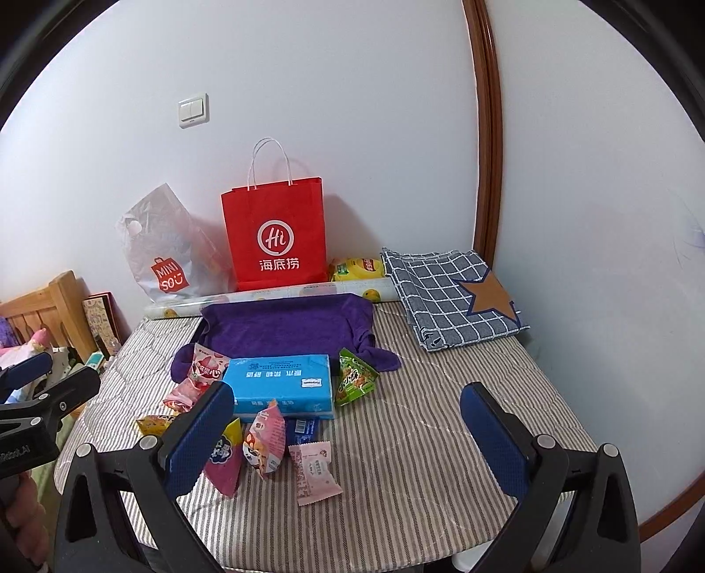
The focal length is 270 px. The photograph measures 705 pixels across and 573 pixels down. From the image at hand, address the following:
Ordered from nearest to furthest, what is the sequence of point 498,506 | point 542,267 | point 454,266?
point 498,506 < point 542,267 < point 454,266

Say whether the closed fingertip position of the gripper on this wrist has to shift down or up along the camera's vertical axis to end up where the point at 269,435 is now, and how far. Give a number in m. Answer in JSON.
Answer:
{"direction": "down", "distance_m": 0.111}

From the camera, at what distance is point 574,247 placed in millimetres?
393

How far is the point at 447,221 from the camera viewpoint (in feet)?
2.374

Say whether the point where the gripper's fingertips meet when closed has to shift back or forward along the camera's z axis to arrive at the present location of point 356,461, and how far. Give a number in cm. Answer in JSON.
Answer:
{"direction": "forward", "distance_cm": 17.0}

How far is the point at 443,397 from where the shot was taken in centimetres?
38.3

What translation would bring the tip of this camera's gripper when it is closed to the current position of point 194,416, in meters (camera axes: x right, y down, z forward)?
(-0.055, 0.002, -0.052)

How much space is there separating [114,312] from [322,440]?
3.110 ft

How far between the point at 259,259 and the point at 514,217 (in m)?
0.656

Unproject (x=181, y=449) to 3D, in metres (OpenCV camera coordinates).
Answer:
(-0.051, 0.044, 0.064)

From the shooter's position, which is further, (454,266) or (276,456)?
(454,266)

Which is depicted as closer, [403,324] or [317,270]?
[403,324]

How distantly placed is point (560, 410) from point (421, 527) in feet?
0.982

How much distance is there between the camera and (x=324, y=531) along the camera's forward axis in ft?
0.713

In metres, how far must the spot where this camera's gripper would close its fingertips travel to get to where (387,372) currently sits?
0.322

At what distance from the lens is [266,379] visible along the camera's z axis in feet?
1.135

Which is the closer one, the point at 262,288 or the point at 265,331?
the point at 265,331

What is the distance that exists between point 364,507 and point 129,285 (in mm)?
936

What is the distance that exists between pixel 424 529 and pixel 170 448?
28.6 centimetres

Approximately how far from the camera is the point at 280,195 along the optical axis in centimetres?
53.0

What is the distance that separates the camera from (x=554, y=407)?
1.075 feet

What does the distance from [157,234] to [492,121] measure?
0.886 meters

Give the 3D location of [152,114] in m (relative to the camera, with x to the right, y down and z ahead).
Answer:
(-0.546, -0.536, 0.459)

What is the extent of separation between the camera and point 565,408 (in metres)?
0.322

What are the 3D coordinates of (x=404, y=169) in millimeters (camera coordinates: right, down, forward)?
(148, -364, 641)

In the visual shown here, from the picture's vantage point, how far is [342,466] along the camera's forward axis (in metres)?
0.294

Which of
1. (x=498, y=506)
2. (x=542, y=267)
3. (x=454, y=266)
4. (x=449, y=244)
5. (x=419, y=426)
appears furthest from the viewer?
(x=449, y=244)
